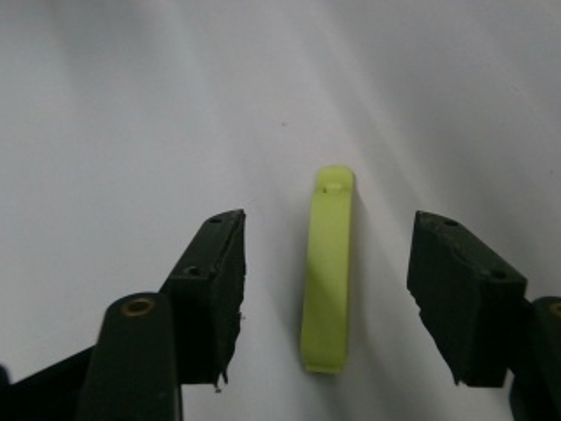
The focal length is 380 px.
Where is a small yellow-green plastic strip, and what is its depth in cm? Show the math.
Location: (326, 264)
Edges: (322, 373), (332, 166)
Apparent span = √((332 - 322)² + (373 - 166)²) = 207 px
Actual span ≈ 6.9 cm
Depth = focal length × actual span / apparent span = 380 × 6.9 / 207 = 12.7 cm
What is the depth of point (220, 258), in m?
0.076
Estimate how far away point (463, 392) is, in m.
0.111
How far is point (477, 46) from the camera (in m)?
0.152
